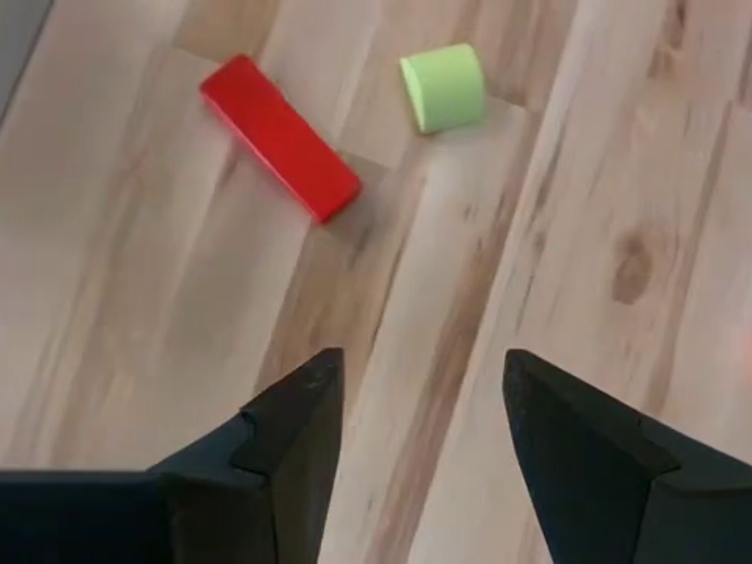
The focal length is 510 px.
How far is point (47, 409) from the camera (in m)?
0.203
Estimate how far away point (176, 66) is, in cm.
21.7
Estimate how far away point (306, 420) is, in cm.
7.3
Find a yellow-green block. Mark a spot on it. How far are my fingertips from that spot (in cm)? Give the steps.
Where the fingertips would meet: pixel (434, 375), depth ≈ 11.0 cm
Yellow-green block: pixel (444, 79), depth ≈ 21.7 cm
Ahead = object depth − fingertip depth = 21.7 − 11.0 = 10.7 cm
Right of the fingertips ≈ 1.4 cm
Down from the fingertips ≈ -10.8 cm
Total distance = √(ahead² + right² + down²) = √(10.7² + 1.4² + (-10.8)²) = 15.3 cm
